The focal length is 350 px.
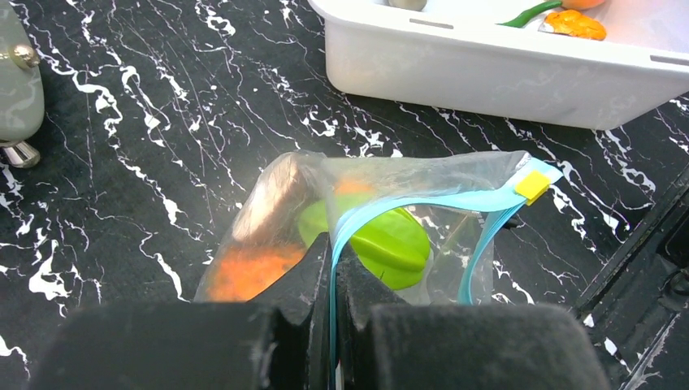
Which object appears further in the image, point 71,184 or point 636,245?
point 636,245

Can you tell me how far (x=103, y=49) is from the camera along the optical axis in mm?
417

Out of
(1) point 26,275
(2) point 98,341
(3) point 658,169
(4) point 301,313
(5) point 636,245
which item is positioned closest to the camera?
(2) point 98,341

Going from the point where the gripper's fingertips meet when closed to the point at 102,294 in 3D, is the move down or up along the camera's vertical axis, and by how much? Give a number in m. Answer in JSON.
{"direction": "down", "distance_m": 0.071}

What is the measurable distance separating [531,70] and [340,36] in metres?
0.183

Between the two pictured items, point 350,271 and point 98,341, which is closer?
point 98,341

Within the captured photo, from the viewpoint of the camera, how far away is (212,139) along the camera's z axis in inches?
15.28

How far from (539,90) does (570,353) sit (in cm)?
40.2

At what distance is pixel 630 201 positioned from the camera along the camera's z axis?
0.411m

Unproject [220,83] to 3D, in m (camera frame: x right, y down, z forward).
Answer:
(-0.139, -0.136, 0.415)

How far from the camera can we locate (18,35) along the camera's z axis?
0.351 meters

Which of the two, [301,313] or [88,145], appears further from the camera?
[88,145]

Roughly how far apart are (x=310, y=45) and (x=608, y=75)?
12.73 inches

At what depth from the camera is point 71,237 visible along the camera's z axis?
337 mm

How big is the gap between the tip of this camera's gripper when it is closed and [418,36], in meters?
0.215

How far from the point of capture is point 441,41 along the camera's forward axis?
289mm

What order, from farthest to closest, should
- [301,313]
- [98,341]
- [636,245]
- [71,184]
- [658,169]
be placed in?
[658,169] → [636,245] → [71,184] → [301,313] → [98,341]

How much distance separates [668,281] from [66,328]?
0.527 metres

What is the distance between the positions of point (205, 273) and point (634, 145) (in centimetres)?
53.4

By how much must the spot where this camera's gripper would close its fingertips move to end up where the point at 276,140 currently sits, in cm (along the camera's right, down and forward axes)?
(-6.7, -8.3, 24.6)

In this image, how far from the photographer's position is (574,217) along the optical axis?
0.397 meters

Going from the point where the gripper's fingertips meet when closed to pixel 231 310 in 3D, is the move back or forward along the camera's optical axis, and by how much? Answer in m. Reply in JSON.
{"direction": "back", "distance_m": 0.113}

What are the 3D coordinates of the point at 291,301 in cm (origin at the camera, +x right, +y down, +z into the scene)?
(-1.1, 2.4, 8.2)

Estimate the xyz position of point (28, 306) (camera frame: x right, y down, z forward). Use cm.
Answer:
(-27.9, 9.8, 31.3)

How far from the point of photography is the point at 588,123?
16.47 inches

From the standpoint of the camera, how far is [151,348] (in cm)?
3.1

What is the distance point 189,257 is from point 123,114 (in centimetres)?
18.6
